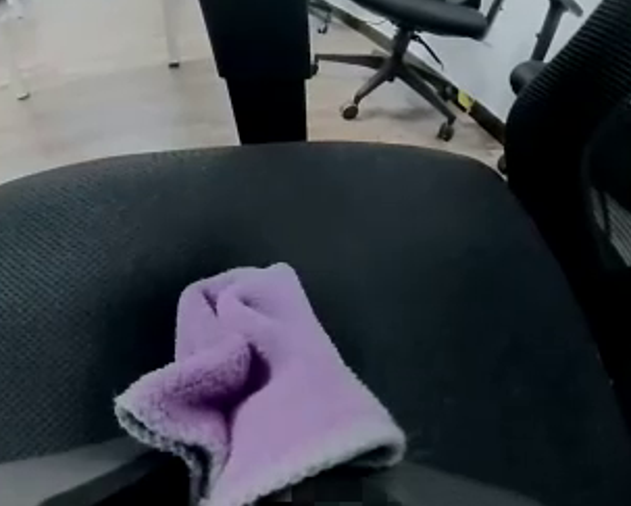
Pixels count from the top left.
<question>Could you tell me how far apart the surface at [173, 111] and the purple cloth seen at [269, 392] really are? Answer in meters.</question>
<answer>1.149 m.</answer>
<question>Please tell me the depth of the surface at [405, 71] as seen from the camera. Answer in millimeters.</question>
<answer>1208 mm.</answer>
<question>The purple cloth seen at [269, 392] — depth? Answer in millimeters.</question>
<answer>92 mm.</answer>
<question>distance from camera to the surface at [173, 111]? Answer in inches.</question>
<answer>38.8 in.</answer>
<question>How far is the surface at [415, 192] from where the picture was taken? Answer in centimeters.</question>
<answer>19.1 cm.</answer>
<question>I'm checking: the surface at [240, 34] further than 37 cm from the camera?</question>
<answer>No.</answer>
